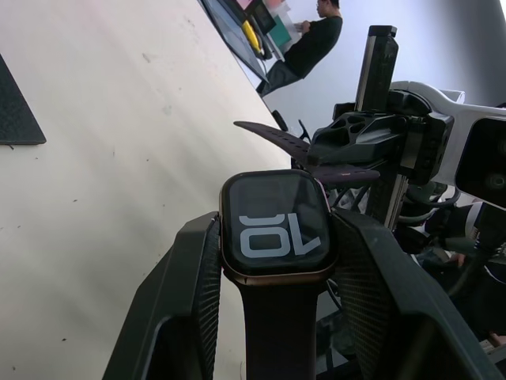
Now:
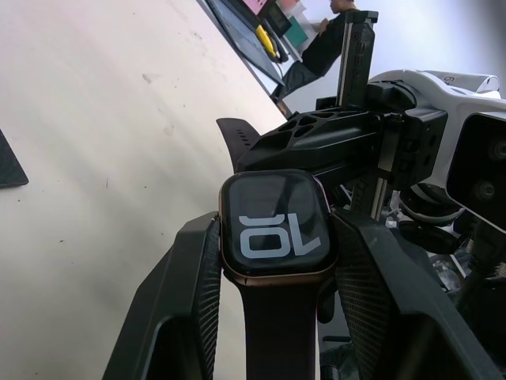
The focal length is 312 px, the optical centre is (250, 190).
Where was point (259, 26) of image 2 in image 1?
[246, 21]
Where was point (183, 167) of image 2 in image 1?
[181, 147]
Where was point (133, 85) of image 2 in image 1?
[134, 63]
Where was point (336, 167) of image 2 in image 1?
moved
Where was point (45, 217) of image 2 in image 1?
[60, 177]
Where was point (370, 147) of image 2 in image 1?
moved
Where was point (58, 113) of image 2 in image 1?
[68, 80]
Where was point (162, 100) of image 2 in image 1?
[160, 81]
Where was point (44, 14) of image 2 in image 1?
out of view
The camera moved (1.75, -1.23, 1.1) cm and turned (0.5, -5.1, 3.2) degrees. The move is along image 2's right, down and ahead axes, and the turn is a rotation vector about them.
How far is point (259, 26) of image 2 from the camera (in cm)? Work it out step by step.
Same point in image 1: (246, 21)
Lens distortion: small
With the camera's turn undone = (246, 21) rotated by (-0.5, 5.1, -3.2) degrees = (264, 24)
Disparity in x = 264 - 259 = 5 px, too small to triangulate
Depth by eye ≈ 108.1 cm
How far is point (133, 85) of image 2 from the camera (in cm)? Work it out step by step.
Same point in image 1: (134, 63)
Lens distortion: small
With the camera's turn undone = (134, 63) rotated by (-0.5, 5.1, -3.2) degrees = (158, 75)
Disparity in x = 158 - 133 = 25 px
Pixels from centre = 158 - 250 = -92 px
Depth = (focal length × move right - pixels from centre × move ahead) / disparity = (312 × 1.75 - (-92) × 1.1) / 25 = (546 - (-101.2)) / 25 = 647.2 / 25 = 25.9 cm
